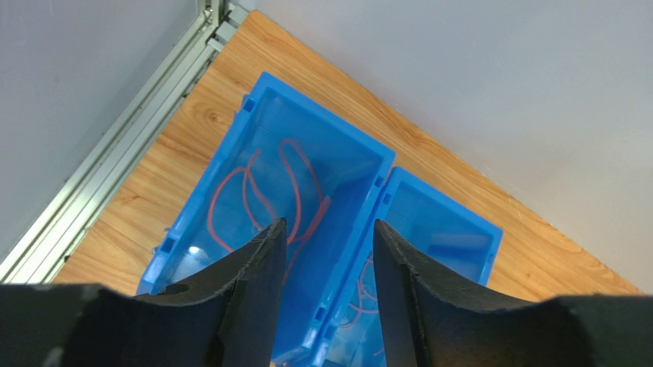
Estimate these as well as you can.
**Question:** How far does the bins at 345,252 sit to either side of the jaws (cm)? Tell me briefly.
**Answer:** Around 1.4 cm to the right.

